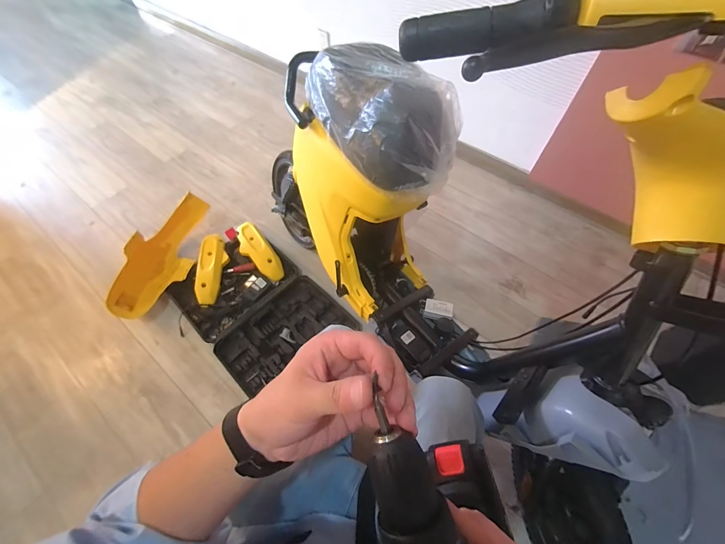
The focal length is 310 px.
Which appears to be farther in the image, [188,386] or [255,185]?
[255,185]

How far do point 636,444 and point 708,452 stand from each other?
0.666 meters

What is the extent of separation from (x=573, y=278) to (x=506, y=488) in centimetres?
83.8

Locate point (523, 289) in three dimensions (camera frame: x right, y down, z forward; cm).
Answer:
(62.9, 6.8, 119.4)

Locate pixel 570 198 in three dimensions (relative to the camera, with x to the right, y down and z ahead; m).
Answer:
(0.955, -0.337, 1.406)

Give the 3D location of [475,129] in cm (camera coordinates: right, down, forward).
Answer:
(49.8, -62.9, 134.9)

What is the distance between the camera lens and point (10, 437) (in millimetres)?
857

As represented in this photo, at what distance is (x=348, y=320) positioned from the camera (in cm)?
110.0

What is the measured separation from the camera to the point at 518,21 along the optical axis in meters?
0.266

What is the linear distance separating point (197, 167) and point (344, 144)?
1.160 metres

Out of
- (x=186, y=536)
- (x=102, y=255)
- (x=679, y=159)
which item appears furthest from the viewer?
(x=102, y=255)

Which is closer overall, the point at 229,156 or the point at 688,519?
the point at 688,519

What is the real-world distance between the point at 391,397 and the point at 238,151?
5.649 ft

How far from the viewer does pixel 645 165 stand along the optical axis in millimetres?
369

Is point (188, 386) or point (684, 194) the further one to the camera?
point (188, 386)

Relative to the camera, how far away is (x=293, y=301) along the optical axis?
1161 millimetres

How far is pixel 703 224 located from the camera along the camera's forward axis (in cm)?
34.0

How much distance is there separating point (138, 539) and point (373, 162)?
1.942 ft

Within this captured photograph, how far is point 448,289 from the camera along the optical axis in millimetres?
1141

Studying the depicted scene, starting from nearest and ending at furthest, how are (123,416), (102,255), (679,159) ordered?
1. (679,159)
2. (123,416)
3. (102,255)

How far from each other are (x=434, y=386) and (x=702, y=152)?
1.549 feet

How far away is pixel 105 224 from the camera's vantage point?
1341 millimetres

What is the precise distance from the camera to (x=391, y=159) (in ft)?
1.887
